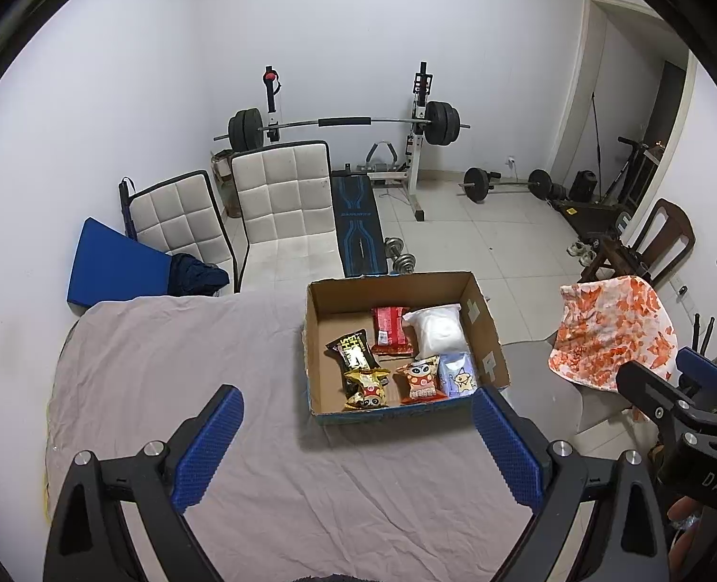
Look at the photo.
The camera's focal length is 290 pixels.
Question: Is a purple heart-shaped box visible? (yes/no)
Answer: No

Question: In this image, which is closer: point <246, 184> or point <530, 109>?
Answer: Point <246, 184>

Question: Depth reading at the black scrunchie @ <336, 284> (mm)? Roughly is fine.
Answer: Not in frame

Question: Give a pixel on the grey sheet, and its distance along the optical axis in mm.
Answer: <173, 360>, 543 millimetres

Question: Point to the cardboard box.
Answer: <488, 331>

